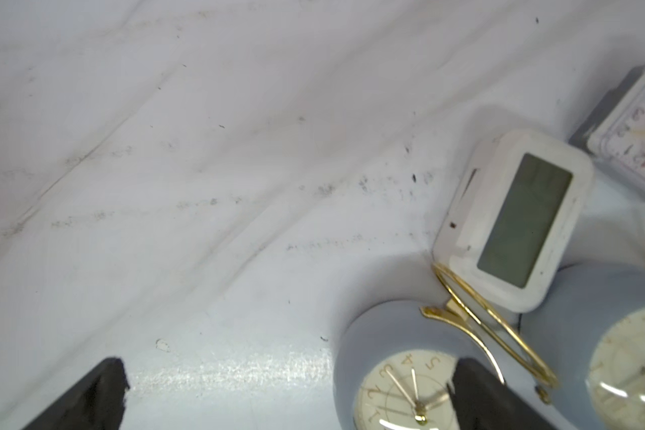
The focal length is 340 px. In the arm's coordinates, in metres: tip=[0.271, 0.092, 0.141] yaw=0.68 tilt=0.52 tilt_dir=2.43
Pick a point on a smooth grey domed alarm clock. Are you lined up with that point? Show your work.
Smooth grey domed alarm clock: pixel (400, 350)
Going straight down, the gripper lands at: (308, 279)
Error right in the image ≈ 0.048 m
Error up in the image ≈ -0.021 m
Image right, in the arm's axes = (cos(yaw), sin(yaw)) = (cos(0.68), sin(0.68)) = (0.778, 0.629)
Image up, in the arm's axes = (-sin(yaw), cos(yaw)) = (-0.629, 0.778)
Move = error right × image right + error up × image up = 0.048 × (0.778, 0.629) + (-0.021) × (-0.629, 0.778) = (0.051, 0.014) m
Target = tip + move = (0.271, 0.092) + (0.051, 0.014) = (0.322, 0.106) m
Length of the move = √(0.051² + 0.014²) = 0.053 m
Lined up (within 0.02 m)? 0.053 ≥ 0.02, so no
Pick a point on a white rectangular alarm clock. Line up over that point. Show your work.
White rectangular alarm clock: pixel (527, 181)
Going straight down, the gripper lands at: (308, 279)
Error right in the image ≈ 0.120 m
Error up in the image ≈ 0.060 m
Image right, in the arm's axes = (cos(yaw), sin(yaw)) = (cos(0.68), sin(0.68)) = (0.778, 0.629)
Image up, in the arm's axes = (-sin(yaw), cos(yaw)) = (-0.629, 0.778)
Move = error right × image right + error up × image up = 0.120 × (0.778, 0.629) + 0.060 × (-0.629, 0.778) = (0.056, 0.122) m
Target = tip + move = (0.271, 0.092) + (0.056, 0.122) = (0.327, 0.214) m
Length of the move = √(0.056² + 0.122²) = 0.134 m
Lined up already (within 0.02 m)? 0.134 ≥ 0.02, so no
